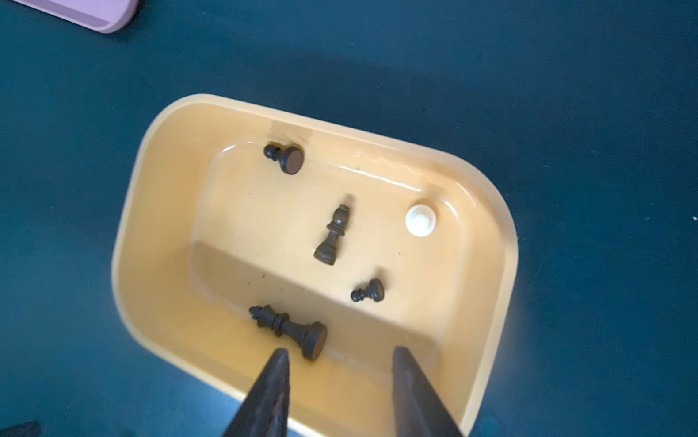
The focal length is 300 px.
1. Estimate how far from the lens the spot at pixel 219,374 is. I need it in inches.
7.5
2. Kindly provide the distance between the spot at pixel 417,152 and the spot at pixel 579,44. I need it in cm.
15.4
